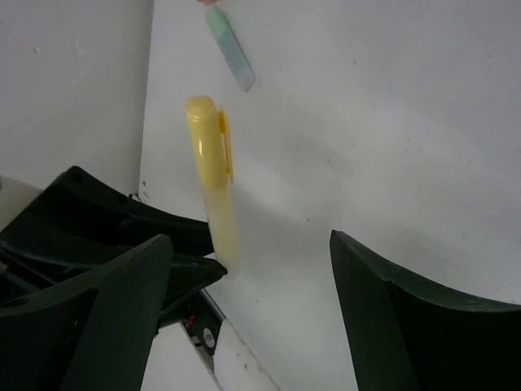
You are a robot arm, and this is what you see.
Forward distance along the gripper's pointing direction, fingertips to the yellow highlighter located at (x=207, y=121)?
3.4 cm
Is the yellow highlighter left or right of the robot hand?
Left
